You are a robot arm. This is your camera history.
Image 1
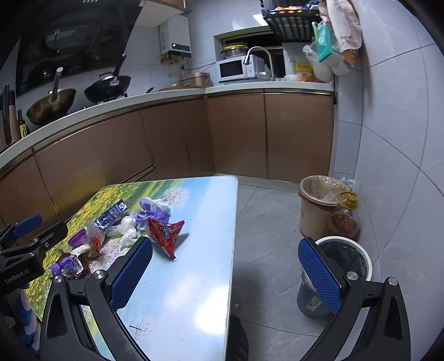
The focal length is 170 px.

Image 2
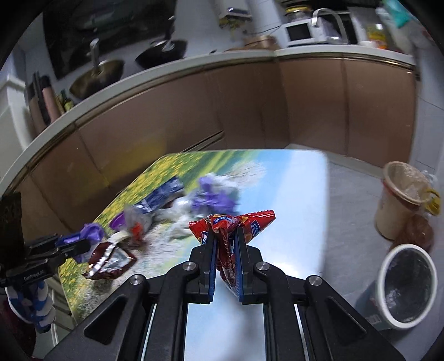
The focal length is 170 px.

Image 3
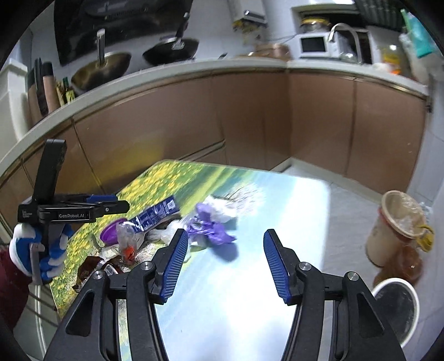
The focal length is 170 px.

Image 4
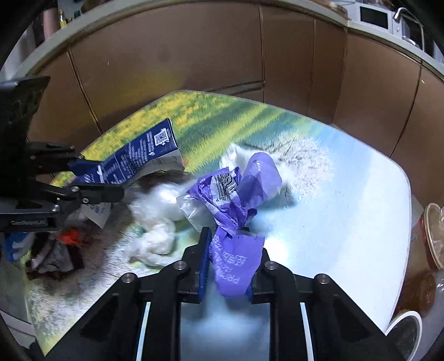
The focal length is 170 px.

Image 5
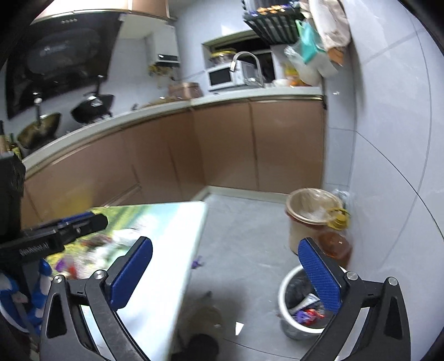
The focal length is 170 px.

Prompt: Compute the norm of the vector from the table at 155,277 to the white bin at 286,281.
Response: 36.5 cm.

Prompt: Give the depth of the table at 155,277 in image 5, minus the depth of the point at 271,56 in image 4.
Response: -16.3 cm.

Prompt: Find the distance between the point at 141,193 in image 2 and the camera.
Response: 46.6 cm.

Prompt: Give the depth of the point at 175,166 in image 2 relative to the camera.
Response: 53.7 cm.

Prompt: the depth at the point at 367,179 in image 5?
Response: 46.0 cm.

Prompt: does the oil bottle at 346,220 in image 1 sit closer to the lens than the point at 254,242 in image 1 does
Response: Yes.

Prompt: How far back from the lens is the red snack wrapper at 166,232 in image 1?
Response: 29.5 cm.

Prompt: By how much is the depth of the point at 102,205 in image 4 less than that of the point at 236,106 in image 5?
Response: 86.8 cm.

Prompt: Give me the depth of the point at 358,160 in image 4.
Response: 18.4 cm.

